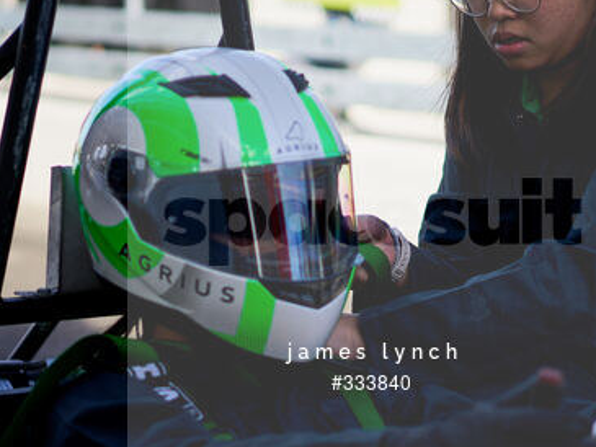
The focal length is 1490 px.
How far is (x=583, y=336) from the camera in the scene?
242 cm

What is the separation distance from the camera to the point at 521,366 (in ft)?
8.38

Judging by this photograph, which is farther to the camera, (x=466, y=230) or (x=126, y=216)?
(x=466, y=230)

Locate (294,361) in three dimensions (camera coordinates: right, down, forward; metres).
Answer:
(0.00, 0.22, 2.41)

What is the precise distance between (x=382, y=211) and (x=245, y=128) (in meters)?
4.58

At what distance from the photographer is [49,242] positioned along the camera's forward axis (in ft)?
8.25

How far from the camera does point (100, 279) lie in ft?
8.41

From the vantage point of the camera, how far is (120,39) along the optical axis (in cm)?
825

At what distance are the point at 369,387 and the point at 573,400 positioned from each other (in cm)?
36

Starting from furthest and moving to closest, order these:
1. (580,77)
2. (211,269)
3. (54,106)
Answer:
(54,106) → (580,77) → (211,269)

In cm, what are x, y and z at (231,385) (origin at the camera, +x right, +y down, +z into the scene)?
(-11, 26, 240)

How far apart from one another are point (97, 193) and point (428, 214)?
0.96 m

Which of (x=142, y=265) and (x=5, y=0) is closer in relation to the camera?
(x=142, y=265)

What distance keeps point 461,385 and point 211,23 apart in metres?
5.41

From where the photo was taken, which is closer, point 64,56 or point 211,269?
point 211,269

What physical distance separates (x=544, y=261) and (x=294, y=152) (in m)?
0.46

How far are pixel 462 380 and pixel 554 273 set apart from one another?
302 mm

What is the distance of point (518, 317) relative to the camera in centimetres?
246

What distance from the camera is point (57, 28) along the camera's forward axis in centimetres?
878

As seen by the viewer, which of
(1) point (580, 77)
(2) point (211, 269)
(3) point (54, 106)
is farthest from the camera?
(3) point (54, 106)

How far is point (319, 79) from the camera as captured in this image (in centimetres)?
754

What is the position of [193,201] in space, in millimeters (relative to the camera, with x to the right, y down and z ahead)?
(-163, -35, 2357)

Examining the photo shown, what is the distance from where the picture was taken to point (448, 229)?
10.2 feet
